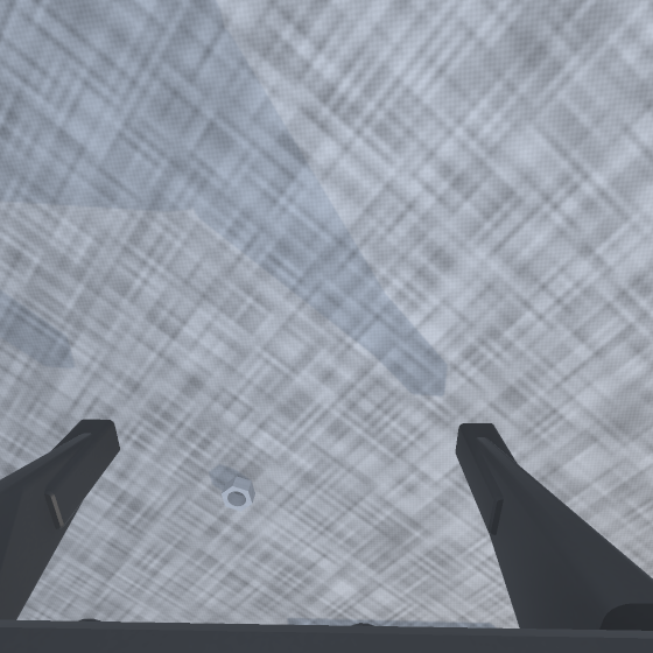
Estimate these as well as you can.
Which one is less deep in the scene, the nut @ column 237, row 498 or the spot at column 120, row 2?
When the nut @ column 237, row 498 and the spot at column 120, row 2 are compared by distance to the camera, the closer is the spot at column 120, row 2.

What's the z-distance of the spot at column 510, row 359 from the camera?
In this image, the depth of the spot at column 510, row 359 is roughly 12.1 cm.

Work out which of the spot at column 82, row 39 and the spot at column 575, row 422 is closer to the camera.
Comparing how far the spot at column 82, row 39 and the spot at column 575, row 422 are from the camera, the nearer is the spot at column 82, row 39.

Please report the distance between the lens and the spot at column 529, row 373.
The distance between the lens and the spot at column 529, row 373 is 12.2 cm.

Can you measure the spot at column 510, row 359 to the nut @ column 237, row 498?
As the crow flies, the spot at column 510, row 359 to the nut @ column 237, row 498 is 10.2 cm.

